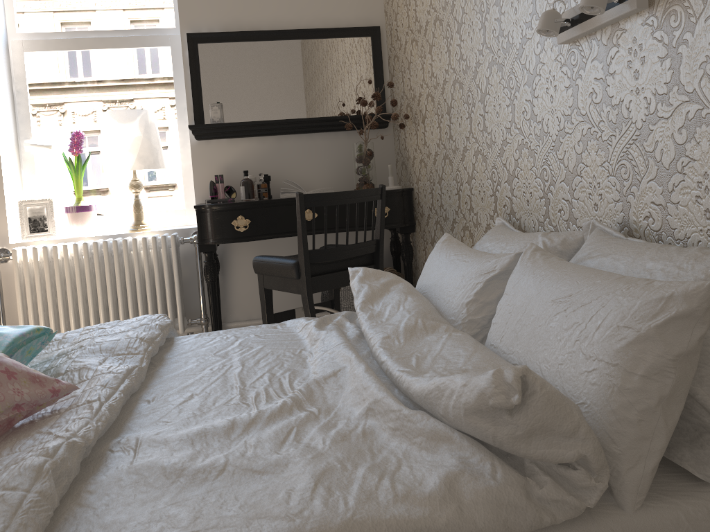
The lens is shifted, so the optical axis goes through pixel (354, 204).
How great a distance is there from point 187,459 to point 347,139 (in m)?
2.64

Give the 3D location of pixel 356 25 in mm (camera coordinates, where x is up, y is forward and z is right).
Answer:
(1005, 3430, 6)

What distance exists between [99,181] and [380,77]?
1.70 meters

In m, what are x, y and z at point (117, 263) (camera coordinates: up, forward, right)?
(-0.30, 3.10, -1.20)

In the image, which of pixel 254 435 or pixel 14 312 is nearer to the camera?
pixel 254 435

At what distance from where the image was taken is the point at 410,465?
0.87 m

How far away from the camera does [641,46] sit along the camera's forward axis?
4.17 ft

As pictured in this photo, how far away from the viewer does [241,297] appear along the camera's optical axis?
11.1 feet

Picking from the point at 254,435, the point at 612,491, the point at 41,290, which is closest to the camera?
the point at 612,491

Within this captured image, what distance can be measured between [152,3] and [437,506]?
3398mm

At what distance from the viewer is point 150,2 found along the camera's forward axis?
3.52m

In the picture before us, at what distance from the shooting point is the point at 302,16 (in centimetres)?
338

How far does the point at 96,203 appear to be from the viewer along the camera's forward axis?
347 centimetres

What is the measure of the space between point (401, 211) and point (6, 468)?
7.86 feet

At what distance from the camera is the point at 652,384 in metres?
0.84

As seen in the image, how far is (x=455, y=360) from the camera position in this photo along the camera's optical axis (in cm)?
111

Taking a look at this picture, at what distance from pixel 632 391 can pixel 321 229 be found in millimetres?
2288

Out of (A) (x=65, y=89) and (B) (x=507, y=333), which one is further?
(A) (x=65, y=89)

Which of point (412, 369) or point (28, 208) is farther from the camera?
point (28, 208)

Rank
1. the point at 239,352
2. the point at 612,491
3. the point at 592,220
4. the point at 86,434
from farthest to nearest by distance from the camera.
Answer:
the point at 239,352
the point at 592,220
the point at 86,434
the point at 612,491

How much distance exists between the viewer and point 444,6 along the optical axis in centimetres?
245

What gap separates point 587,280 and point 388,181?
219cm

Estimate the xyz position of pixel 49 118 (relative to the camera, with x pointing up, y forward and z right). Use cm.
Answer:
(48, 342, -171)
